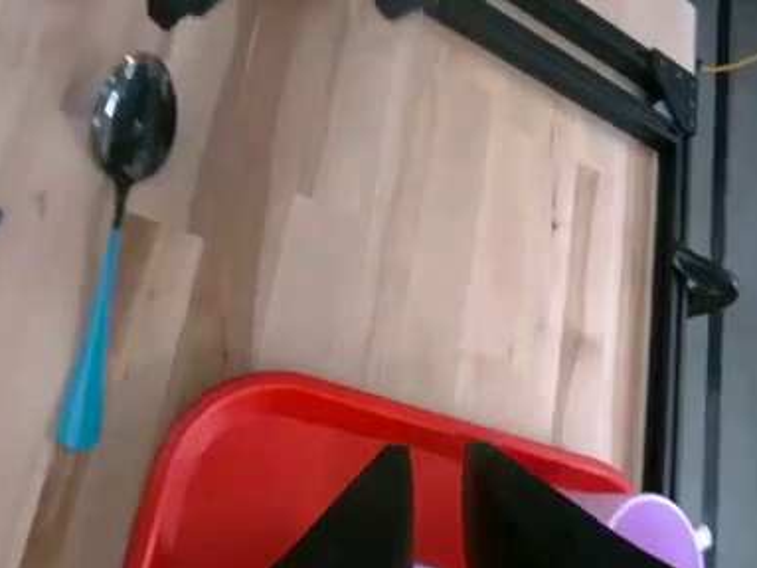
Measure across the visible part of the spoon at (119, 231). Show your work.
Physical span ~ 19.6 cm
Edges: (93, 446), (142, 53)
Apparent span = sqrt((142 - 93)**2 + (446 - 53)**2) = 396 px
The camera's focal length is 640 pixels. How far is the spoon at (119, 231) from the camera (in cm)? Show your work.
Distance from the camera = focal length * physical span / apparent span = 640 * 19.6 / 396 = 31.7 cm
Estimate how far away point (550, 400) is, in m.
0.458
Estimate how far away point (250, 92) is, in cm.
38.0
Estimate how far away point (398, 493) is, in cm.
8.3
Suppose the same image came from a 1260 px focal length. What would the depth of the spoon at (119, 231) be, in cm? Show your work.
Distance from the camera = focal length * physical span / apparent span = 1260 * 19.6 / 396 = 62.4 cm
